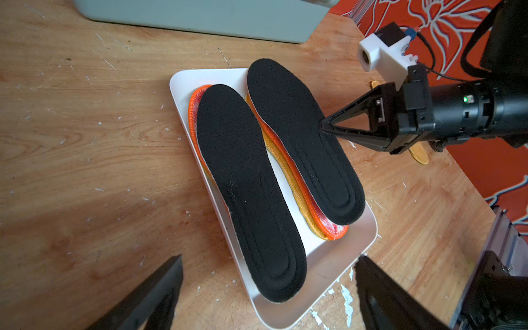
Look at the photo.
fingertips—the storage box at x=336, y=256 distance (centimetres)? A rough figure will do. 17 cm
fingertips—the black insole at x=300, y=143 distance (centimetres)? A rough figure will do. 18 cm
